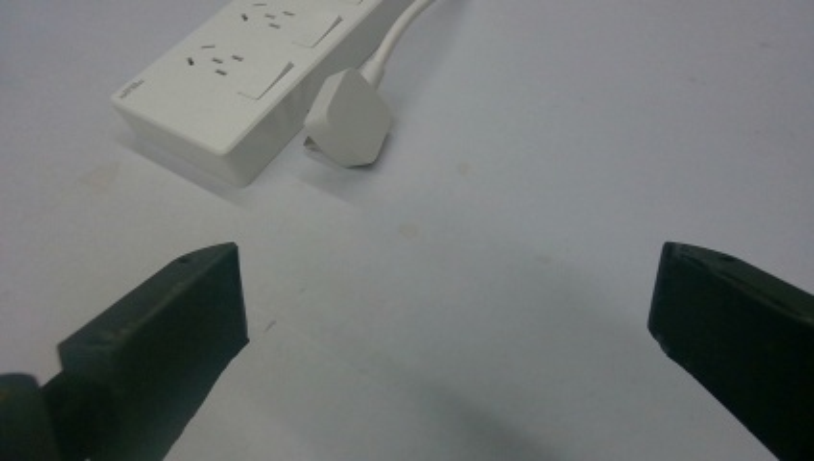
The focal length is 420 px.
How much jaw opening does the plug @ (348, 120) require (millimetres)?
That'd be about 37 millimetres.
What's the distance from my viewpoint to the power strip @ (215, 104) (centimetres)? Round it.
The depth is 21 centimetres.
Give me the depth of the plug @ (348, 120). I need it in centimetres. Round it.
It's about 19 centimetres away.
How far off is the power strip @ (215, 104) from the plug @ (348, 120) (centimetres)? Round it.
That's roughly 7 centimetres.
